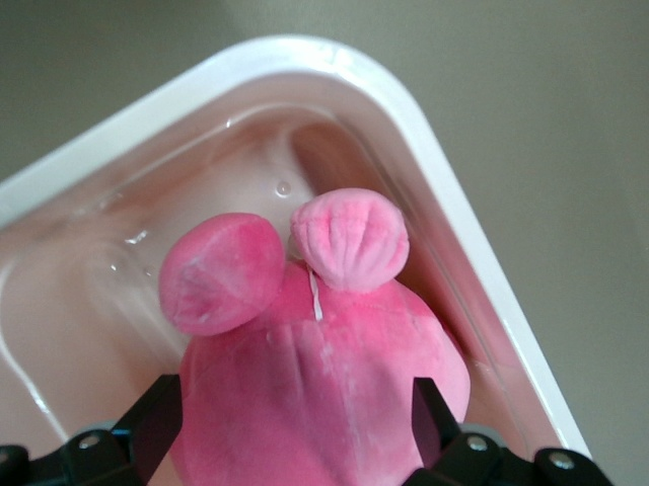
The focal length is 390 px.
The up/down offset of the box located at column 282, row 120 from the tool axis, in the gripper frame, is 119 mm up.
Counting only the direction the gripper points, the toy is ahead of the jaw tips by 14 mm.
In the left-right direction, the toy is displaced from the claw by 2 mm to the right.
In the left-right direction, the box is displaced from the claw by 12 mm to the left.
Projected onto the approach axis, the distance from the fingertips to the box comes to 59 mm.
